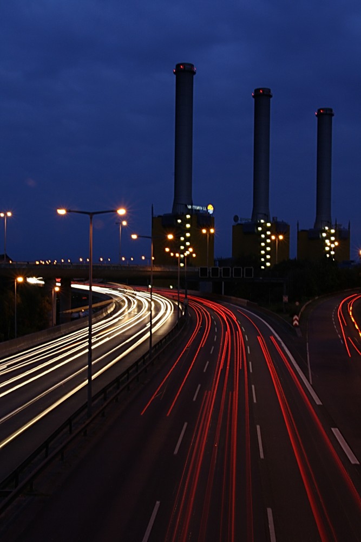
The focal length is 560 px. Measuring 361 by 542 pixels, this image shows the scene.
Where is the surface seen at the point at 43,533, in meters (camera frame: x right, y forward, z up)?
(-2.89, 11.67, -5.50)

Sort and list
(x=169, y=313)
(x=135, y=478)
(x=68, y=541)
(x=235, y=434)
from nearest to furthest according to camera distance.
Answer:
(x=68, y=541) < (x=135, y=478) < (x=235, y=434) < (x=169, y=313)

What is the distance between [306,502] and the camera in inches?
529

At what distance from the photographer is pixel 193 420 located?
21.5 metres

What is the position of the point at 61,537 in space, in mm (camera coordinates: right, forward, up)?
(-2452, 11438, -5490)

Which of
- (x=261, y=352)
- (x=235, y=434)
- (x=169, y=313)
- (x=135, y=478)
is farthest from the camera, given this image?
(x=169, y=313)

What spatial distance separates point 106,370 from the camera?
111 feet

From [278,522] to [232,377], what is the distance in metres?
18.9

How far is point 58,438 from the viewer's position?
18.4 m

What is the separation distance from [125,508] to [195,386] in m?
15.6

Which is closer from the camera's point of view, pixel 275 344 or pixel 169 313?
pixel 275 344

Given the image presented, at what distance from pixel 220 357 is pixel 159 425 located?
18.1 metres

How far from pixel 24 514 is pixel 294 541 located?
6054 mm

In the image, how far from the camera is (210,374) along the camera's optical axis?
105 ft

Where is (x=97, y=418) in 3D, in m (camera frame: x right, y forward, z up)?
(-3.22, 21.42, -5.69)

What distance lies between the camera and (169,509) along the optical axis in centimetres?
1288

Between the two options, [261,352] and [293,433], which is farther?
[261,352]

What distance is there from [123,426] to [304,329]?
3637cm

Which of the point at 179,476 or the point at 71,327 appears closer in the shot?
the point at 179,476

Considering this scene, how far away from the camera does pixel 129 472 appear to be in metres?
15.5

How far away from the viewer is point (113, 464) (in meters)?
16.2

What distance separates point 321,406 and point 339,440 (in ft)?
17.5

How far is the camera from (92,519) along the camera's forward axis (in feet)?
40.5
